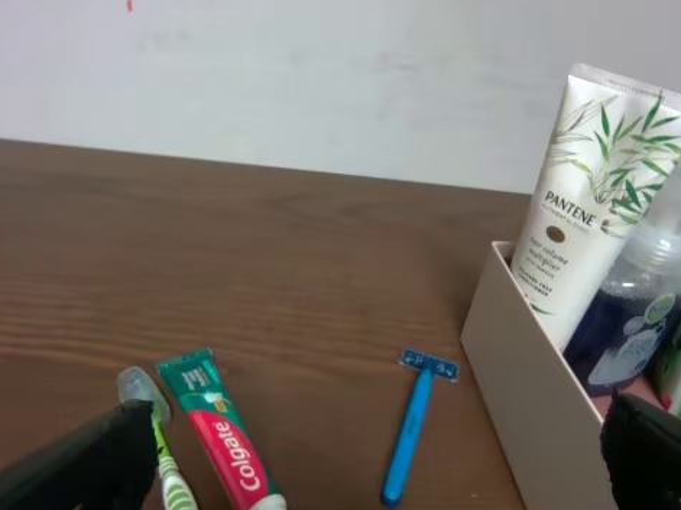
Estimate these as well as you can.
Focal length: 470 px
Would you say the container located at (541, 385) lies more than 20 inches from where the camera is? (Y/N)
N
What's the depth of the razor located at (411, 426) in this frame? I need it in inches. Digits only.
11.0
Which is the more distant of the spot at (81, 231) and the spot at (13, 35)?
spot at (13, 35)
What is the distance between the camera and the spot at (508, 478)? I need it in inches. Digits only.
10.5
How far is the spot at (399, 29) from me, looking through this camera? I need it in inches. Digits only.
20.3
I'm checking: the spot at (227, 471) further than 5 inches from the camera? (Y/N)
Y
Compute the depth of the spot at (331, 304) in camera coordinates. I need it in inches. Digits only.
15.2
